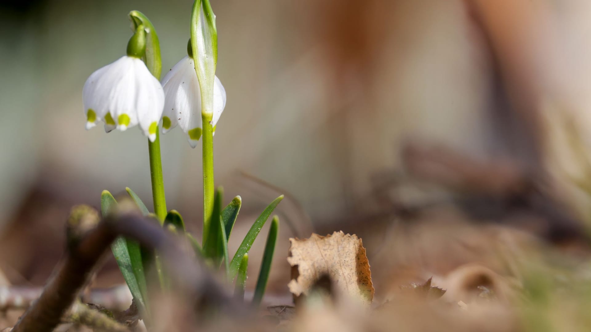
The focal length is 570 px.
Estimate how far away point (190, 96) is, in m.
0.171
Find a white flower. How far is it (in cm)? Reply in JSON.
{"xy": [188, 100], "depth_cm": 17.2}
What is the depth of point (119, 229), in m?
0.102
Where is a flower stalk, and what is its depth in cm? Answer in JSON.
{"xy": [154, 145], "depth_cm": 16.5}
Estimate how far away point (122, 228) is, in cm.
10.2
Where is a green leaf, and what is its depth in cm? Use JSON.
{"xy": [122, 251], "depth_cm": 16.1}
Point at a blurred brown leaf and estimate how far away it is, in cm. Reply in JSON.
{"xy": [331, 264], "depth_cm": 16.0}
